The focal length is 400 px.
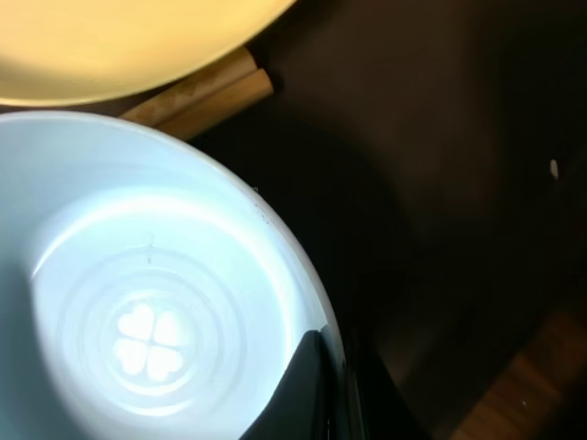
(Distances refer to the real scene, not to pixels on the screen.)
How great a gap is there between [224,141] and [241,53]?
1.05 inches

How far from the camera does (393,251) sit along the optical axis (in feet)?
0.409

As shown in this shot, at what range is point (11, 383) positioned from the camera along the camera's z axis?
12.6 centimetres

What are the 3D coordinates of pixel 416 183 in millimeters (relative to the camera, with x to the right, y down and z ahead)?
(39, -11, 123)

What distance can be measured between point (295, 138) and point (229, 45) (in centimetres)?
3.2

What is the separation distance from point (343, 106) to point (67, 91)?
0.081 metres

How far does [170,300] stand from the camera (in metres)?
0.124

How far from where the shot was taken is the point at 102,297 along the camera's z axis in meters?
0.127

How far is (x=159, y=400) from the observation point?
12.7 centimetres

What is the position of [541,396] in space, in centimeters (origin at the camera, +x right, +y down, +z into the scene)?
(8.1, 5.8, 12.3)

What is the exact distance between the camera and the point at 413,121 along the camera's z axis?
123mm

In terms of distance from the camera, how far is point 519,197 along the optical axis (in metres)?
0.121

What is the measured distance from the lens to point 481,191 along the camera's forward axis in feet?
0.400

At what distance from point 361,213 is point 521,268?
0.055m

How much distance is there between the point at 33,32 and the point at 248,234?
88 mm

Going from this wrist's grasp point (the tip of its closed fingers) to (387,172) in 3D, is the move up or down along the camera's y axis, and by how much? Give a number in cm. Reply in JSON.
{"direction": "up", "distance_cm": 4.9}

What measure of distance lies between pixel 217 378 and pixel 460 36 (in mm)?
131

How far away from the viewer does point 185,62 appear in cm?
11.6

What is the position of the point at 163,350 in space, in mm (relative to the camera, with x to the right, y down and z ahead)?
(-40, 40, 126)

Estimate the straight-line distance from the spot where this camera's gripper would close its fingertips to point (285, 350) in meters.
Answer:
0.027

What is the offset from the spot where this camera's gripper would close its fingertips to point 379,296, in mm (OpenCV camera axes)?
(19, -10, 31)

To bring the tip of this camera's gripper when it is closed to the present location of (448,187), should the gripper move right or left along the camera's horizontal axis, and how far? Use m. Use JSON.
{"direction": "right", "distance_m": 0.041}
